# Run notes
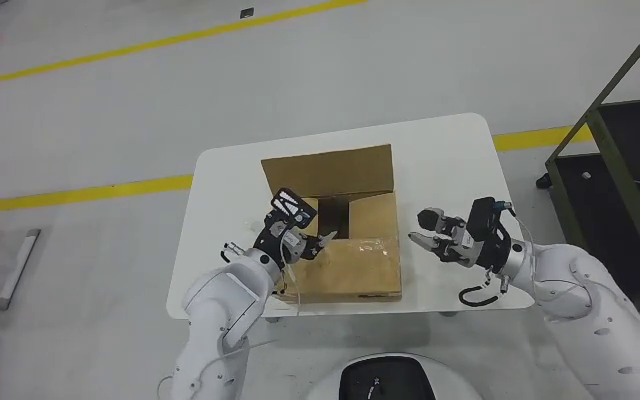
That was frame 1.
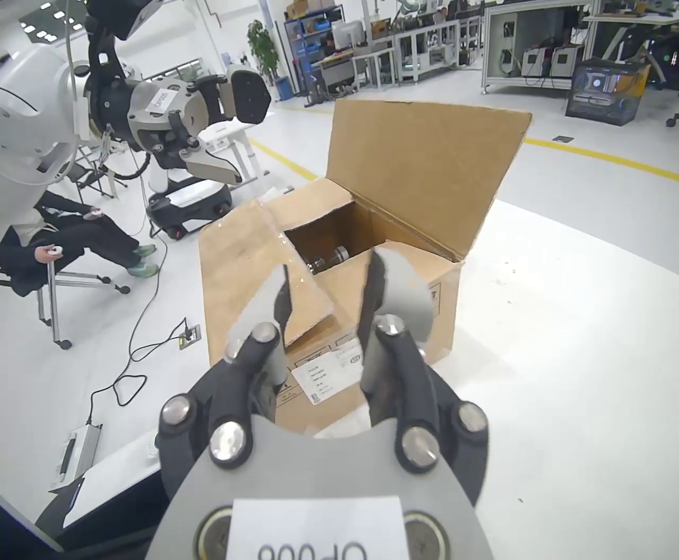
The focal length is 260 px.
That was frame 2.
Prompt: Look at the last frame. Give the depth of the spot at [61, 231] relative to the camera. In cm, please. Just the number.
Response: 148

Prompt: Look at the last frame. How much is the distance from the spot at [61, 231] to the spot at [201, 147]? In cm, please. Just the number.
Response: 197

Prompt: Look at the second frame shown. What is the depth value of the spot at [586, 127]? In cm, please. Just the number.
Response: 182

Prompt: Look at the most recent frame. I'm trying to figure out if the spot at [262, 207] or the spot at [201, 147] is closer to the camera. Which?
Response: spot at [201, 147]

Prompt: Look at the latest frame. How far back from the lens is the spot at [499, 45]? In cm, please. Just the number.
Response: 258

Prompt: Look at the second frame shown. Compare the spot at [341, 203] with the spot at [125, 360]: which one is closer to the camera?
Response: spot at [341, 203]

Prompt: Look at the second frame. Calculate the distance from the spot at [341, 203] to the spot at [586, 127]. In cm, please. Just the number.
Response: 275

